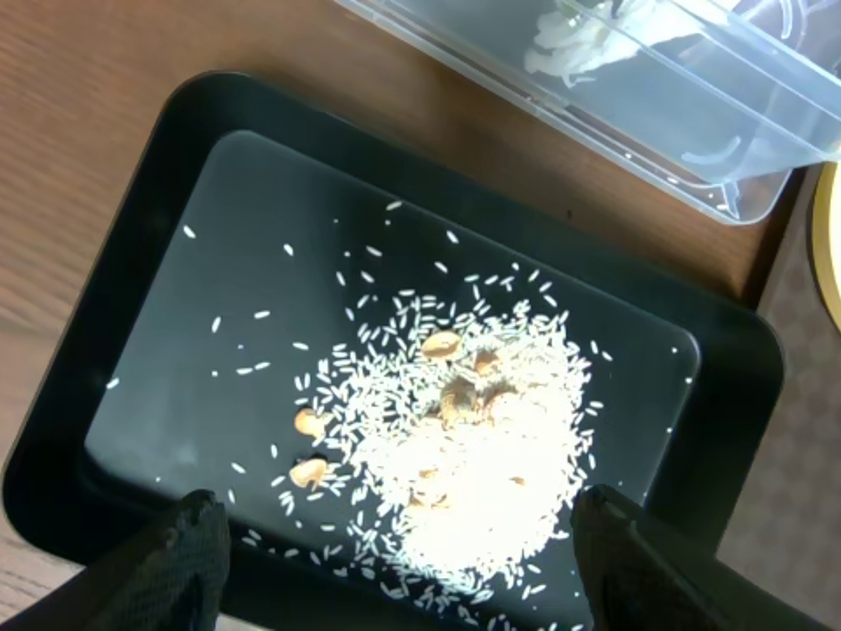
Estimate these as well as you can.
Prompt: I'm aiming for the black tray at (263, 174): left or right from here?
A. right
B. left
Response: B.

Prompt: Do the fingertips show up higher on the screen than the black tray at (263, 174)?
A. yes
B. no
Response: B.

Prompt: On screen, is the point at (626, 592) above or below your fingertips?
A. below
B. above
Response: A.

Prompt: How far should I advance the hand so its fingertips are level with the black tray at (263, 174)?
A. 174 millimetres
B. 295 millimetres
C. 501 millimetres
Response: A.

